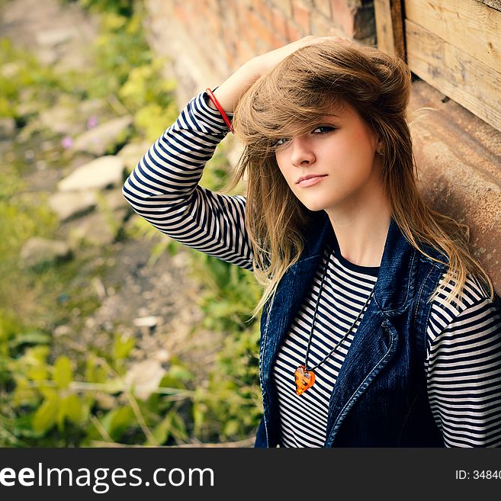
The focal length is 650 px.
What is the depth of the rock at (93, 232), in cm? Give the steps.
Edge pixels: (69, 231), (118, 231)
True size ≈ 34.4 cm
Size in pixels = 118 − 69 = 49 px
Depth = focal length × true size ÷ size in pixels = 650 × 34.4 ÷ 49 = 456.3 cm
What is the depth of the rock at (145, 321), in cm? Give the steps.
Edge pixels: (133, 323), (160, 319)
True size ≈ 16.0 cm
Size in pixels = √((160 − 133)² + (323 − 319)²) = 27 px
Depth = focal length × true size ÷ size in pixels = 650 × 16.0 ÷ 27 = 385.2 cm
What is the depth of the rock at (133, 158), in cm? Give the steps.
Edge pixels: (150, 143), (128, 171)
True size ≈ 27.5 cm
Size in pixels = √((150 − 128)² + (171 − 143)²) = 36 px
Depth = focal length × true size ÷ size in pixels = 650 × 27.5 ÷ 36 = 496.5 cm
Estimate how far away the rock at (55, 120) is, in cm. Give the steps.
Edge pixels: (38, 116), (75, 116)
True size ≈ 35.8 cm
Size in pixels = 75 − 38 = 37 px
Depth = focal length × true size ÷ size in pixels = 650 × 35.8 ÷ 37 = 628.9 cm
